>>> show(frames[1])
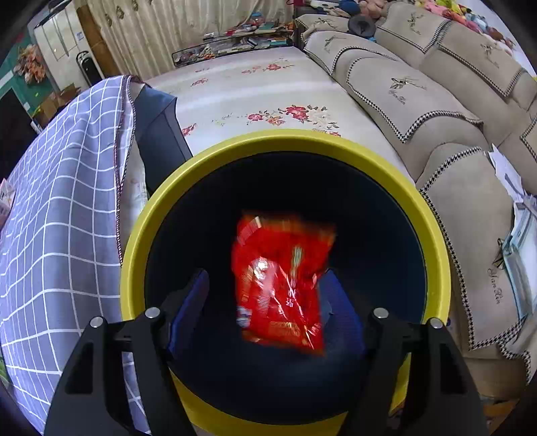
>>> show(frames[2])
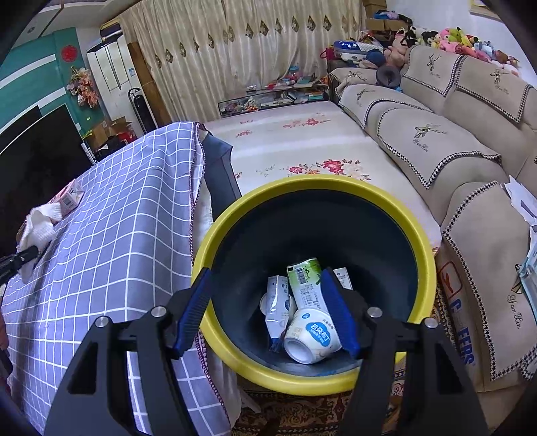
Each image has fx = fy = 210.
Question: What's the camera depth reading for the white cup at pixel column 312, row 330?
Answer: 24.4 cm.

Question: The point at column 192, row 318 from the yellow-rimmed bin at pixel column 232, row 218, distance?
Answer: Approximately 16.0 cm.

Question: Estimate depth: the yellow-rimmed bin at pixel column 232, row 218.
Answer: The depth is 23.2 cm.

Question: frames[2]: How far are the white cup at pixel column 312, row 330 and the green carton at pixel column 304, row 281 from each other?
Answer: I get 7.7 cm.

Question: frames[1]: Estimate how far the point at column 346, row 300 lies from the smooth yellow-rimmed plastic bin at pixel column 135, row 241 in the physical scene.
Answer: About 14.0 cm.

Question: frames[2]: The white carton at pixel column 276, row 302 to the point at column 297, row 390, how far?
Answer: Estimated: 19.1 cm.

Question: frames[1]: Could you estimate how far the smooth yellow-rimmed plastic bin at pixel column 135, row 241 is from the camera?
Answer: Estimated at 12.7 cm.

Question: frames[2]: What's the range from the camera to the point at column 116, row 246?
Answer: That's 16.7 cm.

